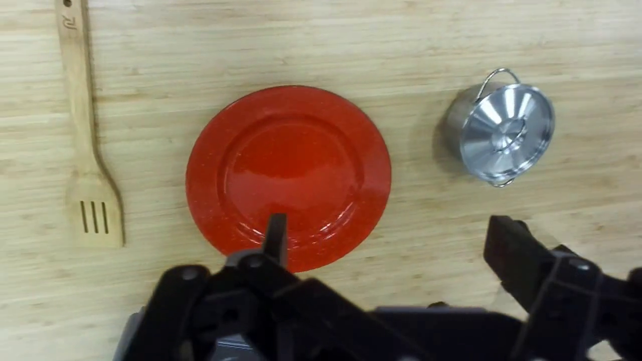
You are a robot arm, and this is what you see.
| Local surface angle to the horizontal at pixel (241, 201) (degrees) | 3 |
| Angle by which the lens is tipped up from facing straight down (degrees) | 27 |
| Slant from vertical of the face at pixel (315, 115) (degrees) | 69 |
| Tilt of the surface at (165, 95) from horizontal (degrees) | 0 |
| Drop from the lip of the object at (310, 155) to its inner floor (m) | 0.019 |
